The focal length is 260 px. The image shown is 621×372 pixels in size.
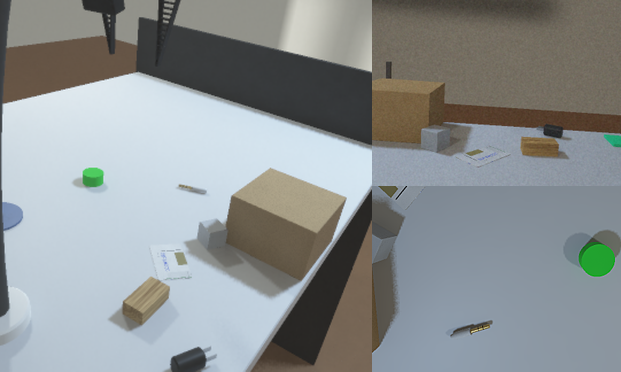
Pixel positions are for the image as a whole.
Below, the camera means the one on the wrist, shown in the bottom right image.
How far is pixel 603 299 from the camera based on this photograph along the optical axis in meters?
0.353

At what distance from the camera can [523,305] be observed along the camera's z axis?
14.67 inches

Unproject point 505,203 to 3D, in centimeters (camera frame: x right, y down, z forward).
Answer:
(1.3, -9.8, 33.7)

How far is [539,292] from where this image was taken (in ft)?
1.194

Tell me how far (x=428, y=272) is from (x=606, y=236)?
25.0 centimetres

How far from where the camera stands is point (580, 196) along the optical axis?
0.321 m

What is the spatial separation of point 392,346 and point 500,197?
280mm

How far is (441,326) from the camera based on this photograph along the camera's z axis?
0.400 m

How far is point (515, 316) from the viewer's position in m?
0.379

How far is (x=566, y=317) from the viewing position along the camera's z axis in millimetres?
369

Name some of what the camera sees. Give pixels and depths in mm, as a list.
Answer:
- plug (468, 332): 385 mm
- cylinder (596, 259): 317 mm

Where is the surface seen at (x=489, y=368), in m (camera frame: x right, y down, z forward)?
(-0.010, 0.142, 0.410)

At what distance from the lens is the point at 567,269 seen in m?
0.349
